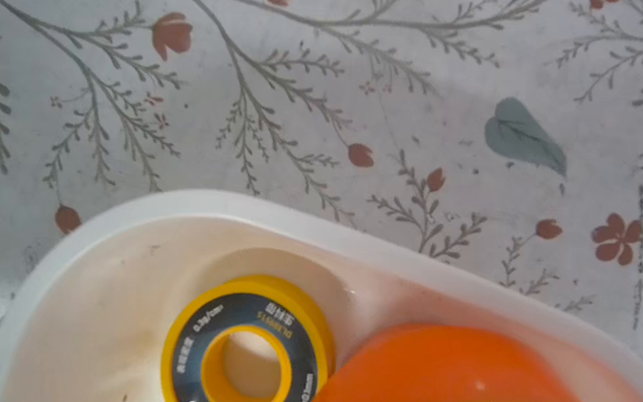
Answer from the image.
**What's the depth of the spot at pixel 52,155 in this frame, in inches? Leave out the unit.**
6.9

**what depth is the spot at pixel 212,383 at
(Unit: inches) Leave out the unit.**
5.7

**what is distance of the spot at pixel 317,383 to the camera
(Unit: inches) Leave out the unit.**
5.4

**How far off is the spot at pixel 8,361 from whoever took this picture, in inches? Leave out the unit.**
4.1

